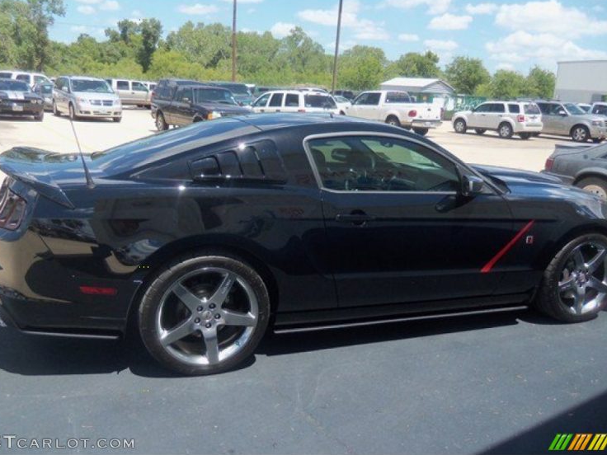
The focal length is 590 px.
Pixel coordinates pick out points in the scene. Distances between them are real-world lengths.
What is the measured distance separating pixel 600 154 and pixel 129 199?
7018 millimetres

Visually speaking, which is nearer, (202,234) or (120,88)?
(202,234)

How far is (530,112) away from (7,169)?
27.4 metres

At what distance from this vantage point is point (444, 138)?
26.2m

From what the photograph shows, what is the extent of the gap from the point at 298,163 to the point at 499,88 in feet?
270

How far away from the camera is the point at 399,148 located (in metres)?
4.11

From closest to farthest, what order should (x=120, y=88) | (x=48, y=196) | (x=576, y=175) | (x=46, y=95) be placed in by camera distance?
1. (x=48, y=196)
2. (x=576, y=175)
3. (x=46, y=95)
4. (x=120, y=88)

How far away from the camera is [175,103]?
63.1 ft

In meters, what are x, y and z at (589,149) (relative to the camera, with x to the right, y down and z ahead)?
(4.04, -1.10, 8.39)

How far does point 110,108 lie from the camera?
78.2 ft

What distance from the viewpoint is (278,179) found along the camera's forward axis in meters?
3.67

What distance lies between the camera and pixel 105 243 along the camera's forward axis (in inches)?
129

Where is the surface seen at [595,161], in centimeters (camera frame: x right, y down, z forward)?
(398, -89, 810)

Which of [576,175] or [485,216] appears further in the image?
[576,175]

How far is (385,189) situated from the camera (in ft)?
13.1

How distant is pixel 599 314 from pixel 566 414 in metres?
1.86

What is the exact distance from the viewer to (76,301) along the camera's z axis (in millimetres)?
3304

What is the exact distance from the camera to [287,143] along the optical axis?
3773 mm

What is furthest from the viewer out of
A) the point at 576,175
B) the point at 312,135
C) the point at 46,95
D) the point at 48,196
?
the point at 46,95

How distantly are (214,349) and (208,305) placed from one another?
0.93ft

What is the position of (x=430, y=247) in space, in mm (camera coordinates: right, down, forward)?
(847, 135, 3978)

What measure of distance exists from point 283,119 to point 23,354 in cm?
231

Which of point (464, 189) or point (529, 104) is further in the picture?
point (529, 104)
